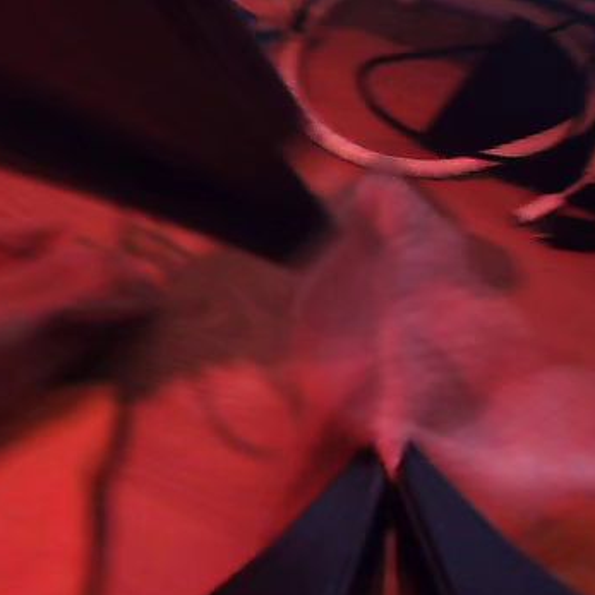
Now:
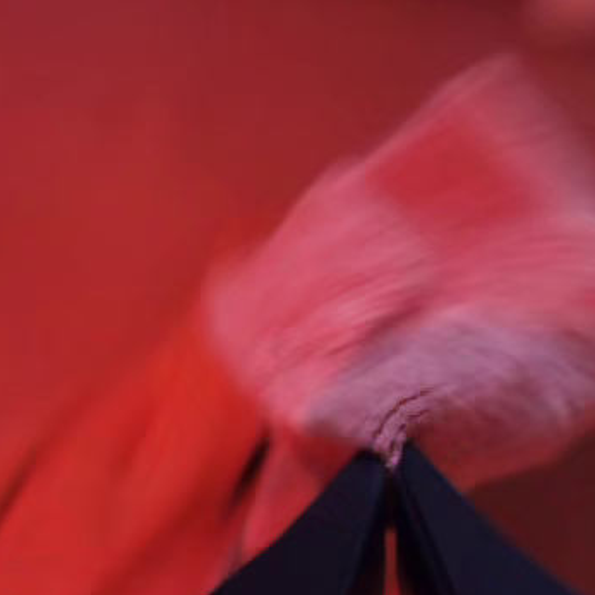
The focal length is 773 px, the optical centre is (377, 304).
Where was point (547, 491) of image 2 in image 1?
out of view
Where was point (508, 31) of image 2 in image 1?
out of view
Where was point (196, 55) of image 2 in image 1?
[502, 349]
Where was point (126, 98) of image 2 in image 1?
[446, 378]
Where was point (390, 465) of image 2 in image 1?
on the gripper
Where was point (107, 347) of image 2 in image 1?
hidden
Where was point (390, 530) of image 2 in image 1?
on the gripper
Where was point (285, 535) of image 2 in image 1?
on the gripper
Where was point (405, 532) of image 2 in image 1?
on the gripper
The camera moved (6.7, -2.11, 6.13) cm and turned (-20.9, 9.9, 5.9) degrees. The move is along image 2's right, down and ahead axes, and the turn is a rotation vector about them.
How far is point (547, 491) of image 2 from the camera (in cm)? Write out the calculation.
Same point in image 1: out of view, so can't triangulate
Depth by eye ≈ 29.2 cm
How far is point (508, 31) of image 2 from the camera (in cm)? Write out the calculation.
Same point in image 1: out of view, so can't triangulate
Depth by eye ≈ 35.5 cm
